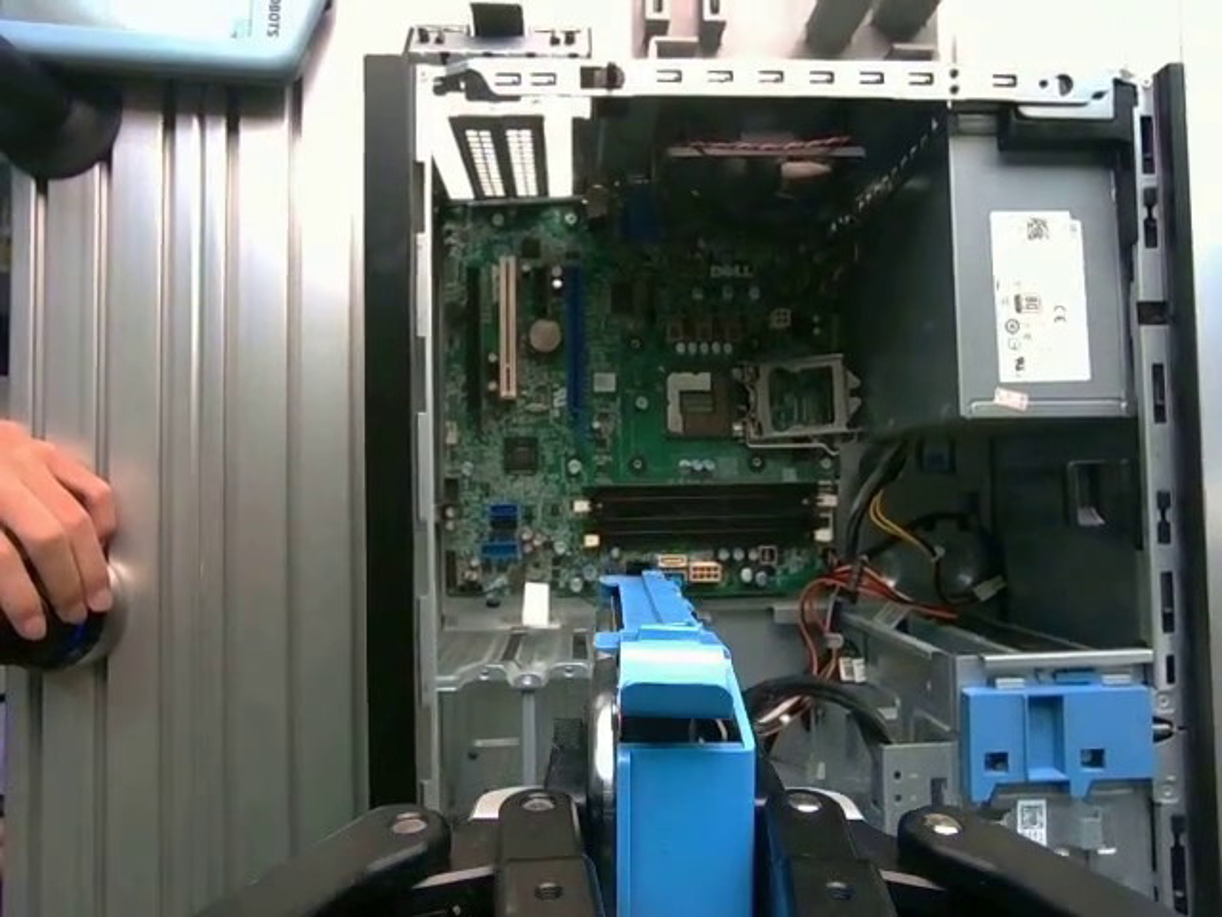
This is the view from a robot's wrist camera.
[request] How about the grey power box located at column 995, row 300, does it exceed 53mm across?
[reply] Yes
[request] Can you estimate how far the motherboard located at column 652, row 402 is from the grey power box located at column 995, row 300? (Unit: mm) Reply in plain English.
[reply] I'd say 201mm.
[request] Hey, which is nearer the camera, the grey power box located at column 995, row 300 or the motherboard? Reply in plain English.
[reply] The grey power box, it seems.
